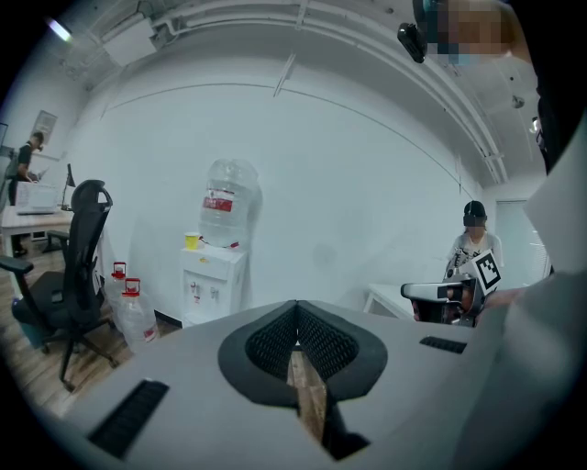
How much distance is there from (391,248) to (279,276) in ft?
3.13

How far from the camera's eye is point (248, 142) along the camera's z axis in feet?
2.77

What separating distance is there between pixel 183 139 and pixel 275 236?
3.471 feet

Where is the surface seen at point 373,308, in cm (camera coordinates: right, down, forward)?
(57.8, 54.6, 86.1)

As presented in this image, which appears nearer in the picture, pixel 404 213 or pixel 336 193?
pixel 336 193

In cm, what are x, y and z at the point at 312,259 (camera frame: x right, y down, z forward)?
(12.4, 17.6, 95.7)

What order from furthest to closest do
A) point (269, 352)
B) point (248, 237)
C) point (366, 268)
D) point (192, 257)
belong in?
point (366, 268)
point (248, 237)
point (192, 257)
point (269, 352)

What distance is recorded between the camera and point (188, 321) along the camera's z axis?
592 mm

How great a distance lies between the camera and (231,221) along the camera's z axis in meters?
0.67

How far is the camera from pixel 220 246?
0.68 meters

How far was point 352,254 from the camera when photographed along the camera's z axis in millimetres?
996

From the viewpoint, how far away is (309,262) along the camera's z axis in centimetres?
95.6

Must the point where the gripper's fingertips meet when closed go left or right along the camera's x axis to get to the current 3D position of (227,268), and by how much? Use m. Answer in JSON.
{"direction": "left", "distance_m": 0.326}

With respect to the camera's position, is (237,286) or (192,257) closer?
(192,257)

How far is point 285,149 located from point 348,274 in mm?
1029

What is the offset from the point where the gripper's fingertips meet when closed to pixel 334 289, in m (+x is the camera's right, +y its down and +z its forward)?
(0.295, 0.371, 0.887)

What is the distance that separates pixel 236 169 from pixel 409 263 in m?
1.59

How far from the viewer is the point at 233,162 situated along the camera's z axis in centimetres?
62.6

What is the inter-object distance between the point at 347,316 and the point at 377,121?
1570 mm

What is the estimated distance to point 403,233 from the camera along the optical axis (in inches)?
41.45

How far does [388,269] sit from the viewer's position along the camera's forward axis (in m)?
1.06

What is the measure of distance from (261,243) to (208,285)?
41.2 centimetres

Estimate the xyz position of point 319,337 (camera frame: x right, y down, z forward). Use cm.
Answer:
(1.5, 6.3, 7.2)

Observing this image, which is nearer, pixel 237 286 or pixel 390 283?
pixel 237 286

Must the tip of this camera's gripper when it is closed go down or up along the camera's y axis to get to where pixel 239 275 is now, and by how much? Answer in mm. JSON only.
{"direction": "down", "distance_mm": 193}

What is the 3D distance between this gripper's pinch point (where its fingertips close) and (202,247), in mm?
710

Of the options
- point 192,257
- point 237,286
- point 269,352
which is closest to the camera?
point 269,352
